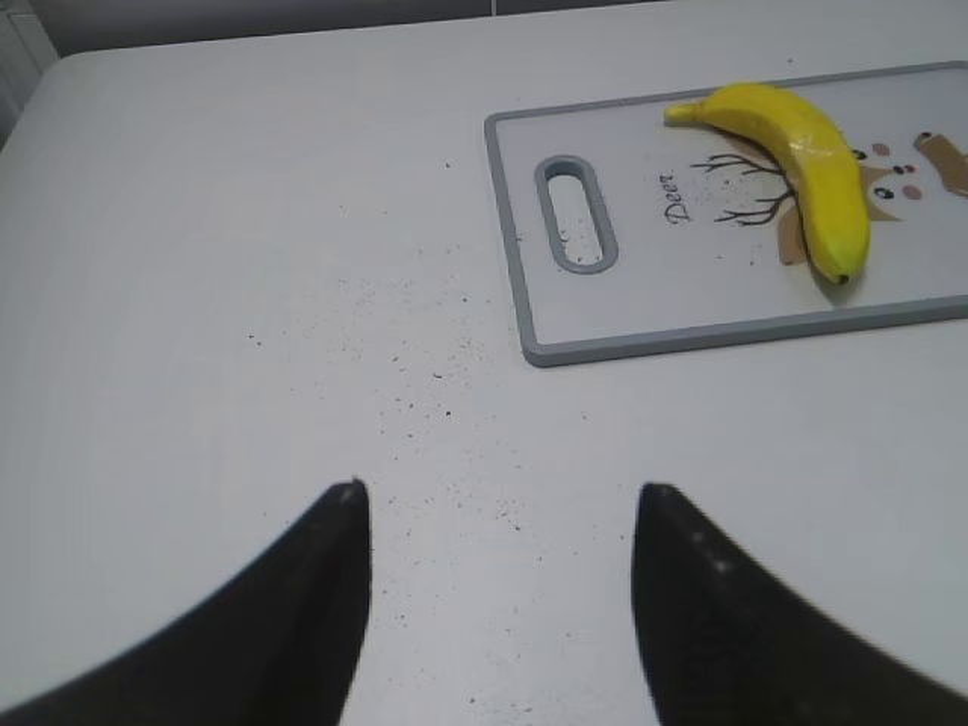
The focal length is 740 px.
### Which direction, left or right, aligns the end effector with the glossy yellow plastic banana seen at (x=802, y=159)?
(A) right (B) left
A

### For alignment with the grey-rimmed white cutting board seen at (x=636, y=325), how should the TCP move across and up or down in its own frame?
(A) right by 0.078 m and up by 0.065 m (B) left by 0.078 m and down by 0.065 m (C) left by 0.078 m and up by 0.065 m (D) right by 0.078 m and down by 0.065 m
D

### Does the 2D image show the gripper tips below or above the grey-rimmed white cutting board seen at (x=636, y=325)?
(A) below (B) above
A

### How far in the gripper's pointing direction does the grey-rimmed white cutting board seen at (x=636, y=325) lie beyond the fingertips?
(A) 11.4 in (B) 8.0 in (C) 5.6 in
A

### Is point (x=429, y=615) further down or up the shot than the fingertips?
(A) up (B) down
B

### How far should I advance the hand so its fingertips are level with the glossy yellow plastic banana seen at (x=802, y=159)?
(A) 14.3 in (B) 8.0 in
A

